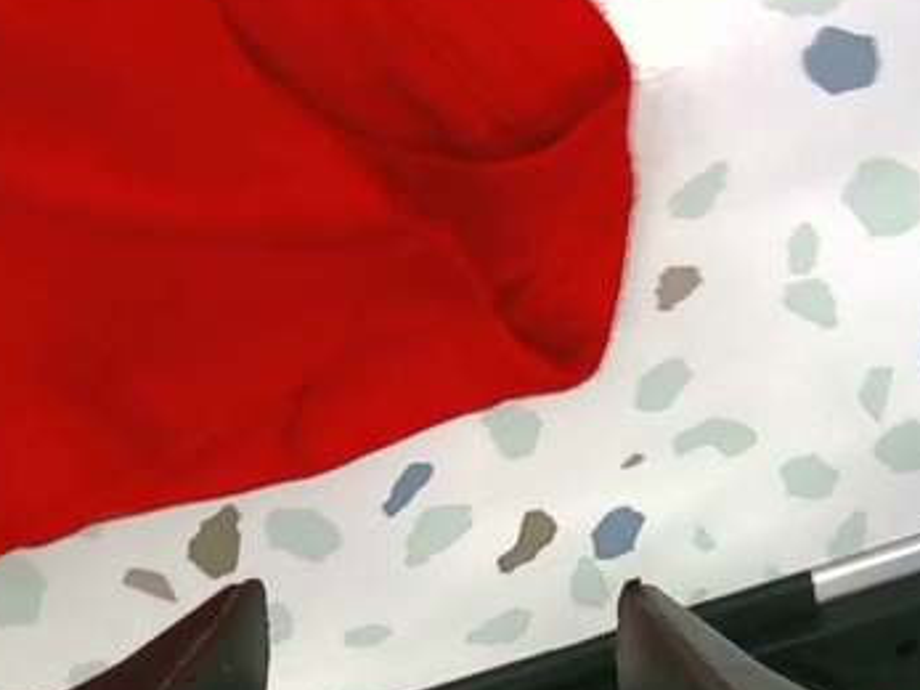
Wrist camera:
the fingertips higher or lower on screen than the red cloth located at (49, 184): lower
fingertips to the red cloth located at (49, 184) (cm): 10.8
